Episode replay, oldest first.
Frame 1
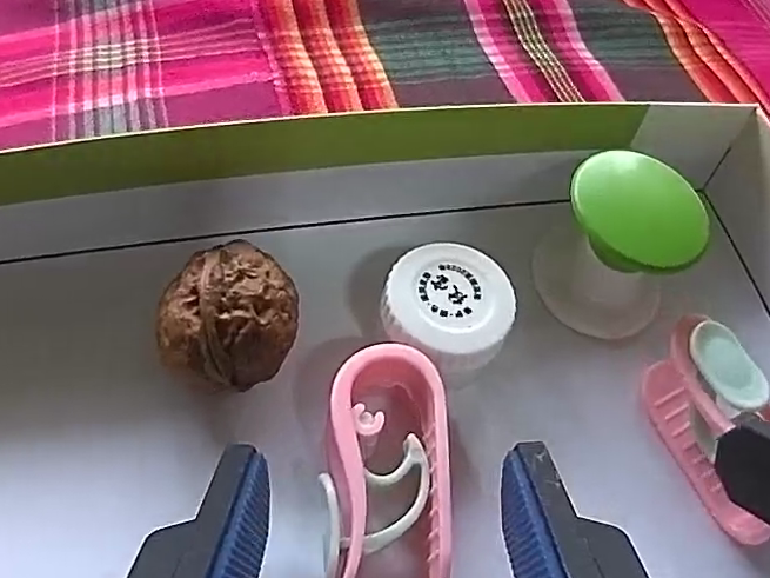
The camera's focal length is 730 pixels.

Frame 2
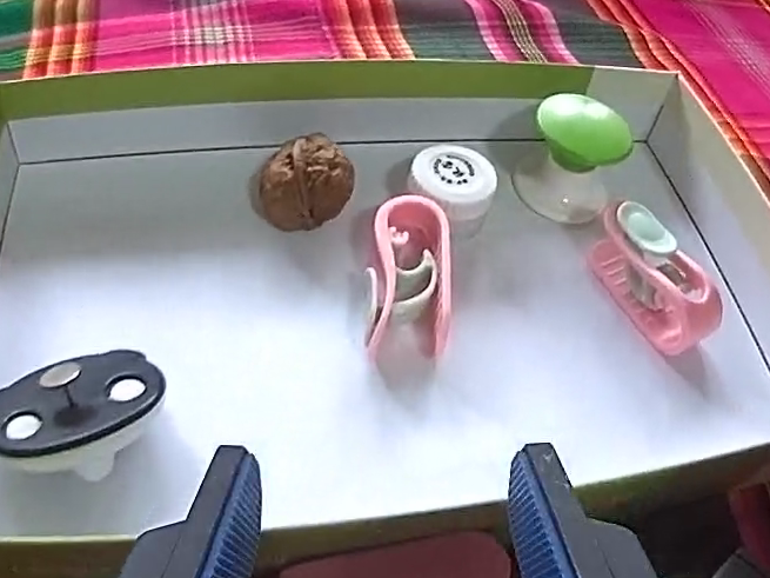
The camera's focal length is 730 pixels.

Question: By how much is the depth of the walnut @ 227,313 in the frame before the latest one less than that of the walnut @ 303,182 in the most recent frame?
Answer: 7.3 cm

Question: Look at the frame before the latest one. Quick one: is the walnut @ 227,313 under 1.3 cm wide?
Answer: No

